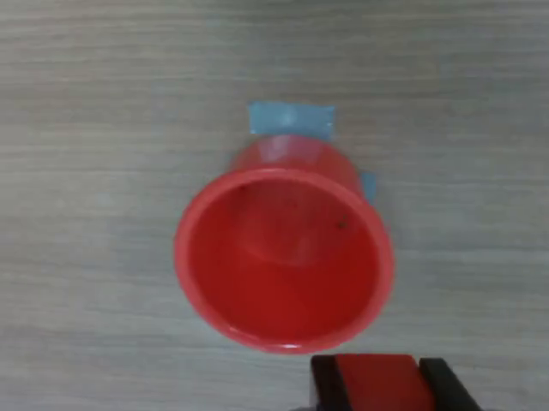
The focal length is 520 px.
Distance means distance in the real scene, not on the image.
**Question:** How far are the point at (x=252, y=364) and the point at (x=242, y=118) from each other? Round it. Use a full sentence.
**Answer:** The distance of the point at (x=252, y=364) from the point at (x=242, y=118) is about 7 in.

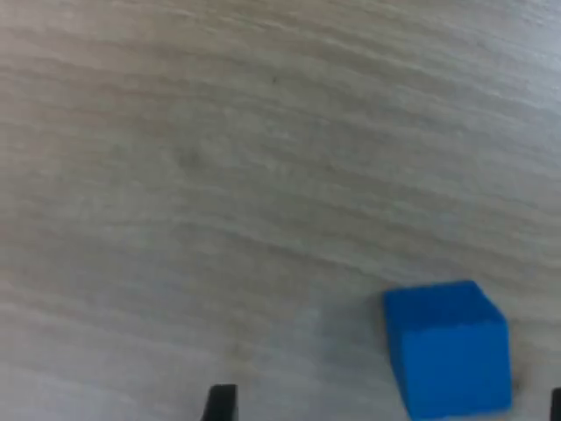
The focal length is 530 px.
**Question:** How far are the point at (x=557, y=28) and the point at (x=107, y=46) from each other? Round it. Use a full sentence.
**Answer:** The distance of the point at (x=557, y=28) from the point at (x=107, y=46) is about 4 in.

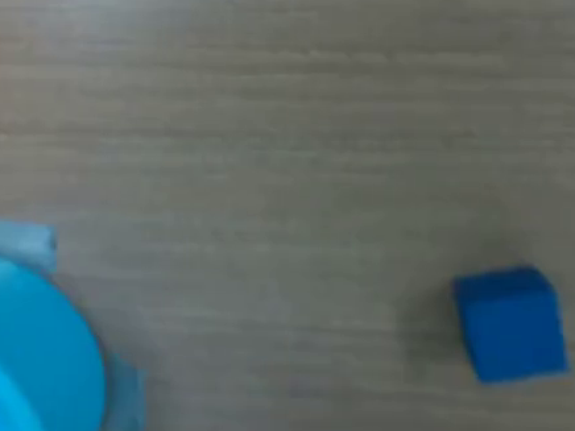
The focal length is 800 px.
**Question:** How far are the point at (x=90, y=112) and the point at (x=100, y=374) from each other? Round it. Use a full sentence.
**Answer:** The distance of the point at (x=90, y=112) from the point at (x=100, y=374) is about 3 in.

